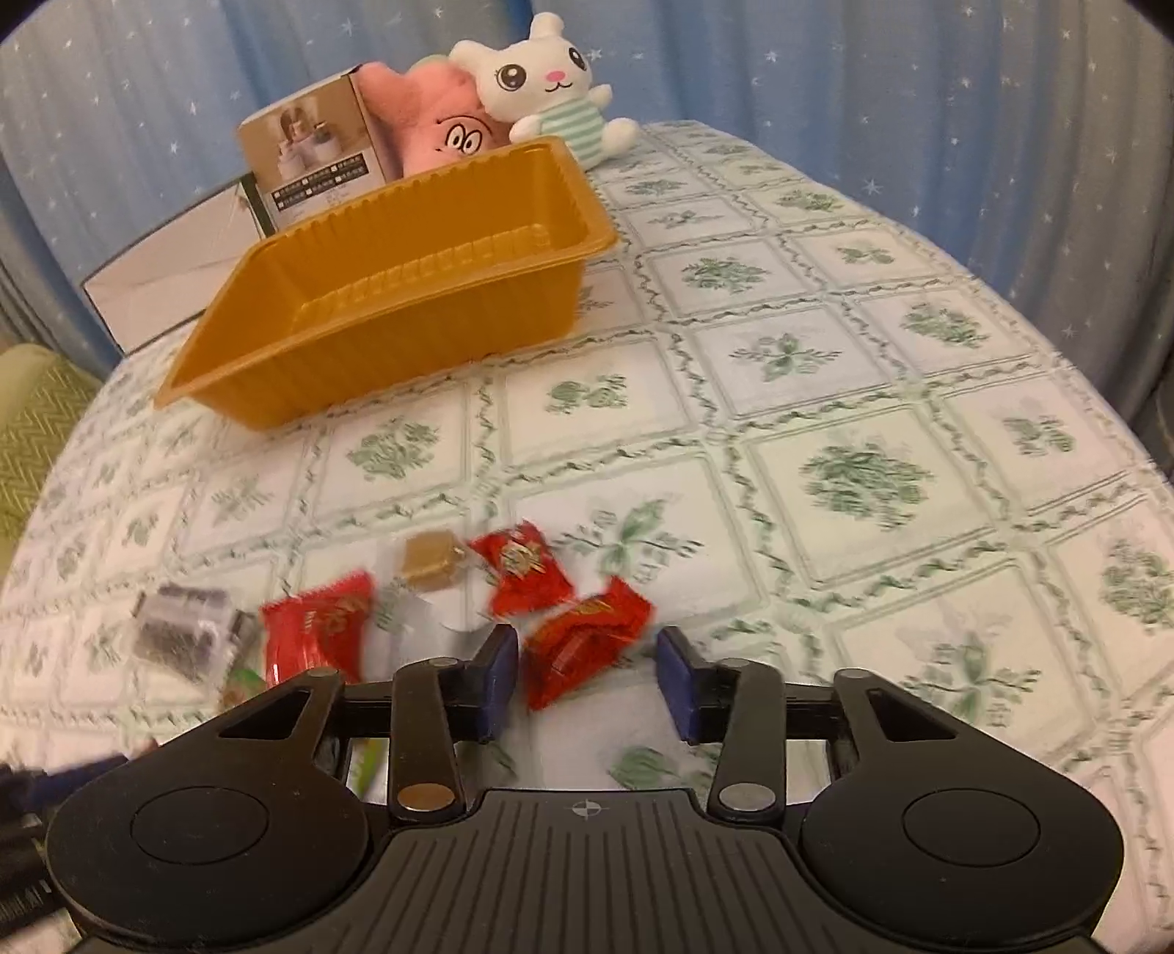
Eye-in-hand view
Swinging the camera right or left: which one points it more away from the orange plastic tray @ column 283, row 349?

Right.

Sweeping sideways from the photo's centre, which direction gets you to the cardboard box @ column 315, row 150 before you hit the edge, left or right?

Left.

Suppose both were swapped for identical balls at the same spots. Which ball would appear tinier, the pink plush or the bright red candy packet @ column 577, row 643?

The pink plush.

Suppose a fan blew on the cardboard box @ column 315, row 150 from the side that faces the centre of the picture. Which way would it get pushed, left or right?

Left.

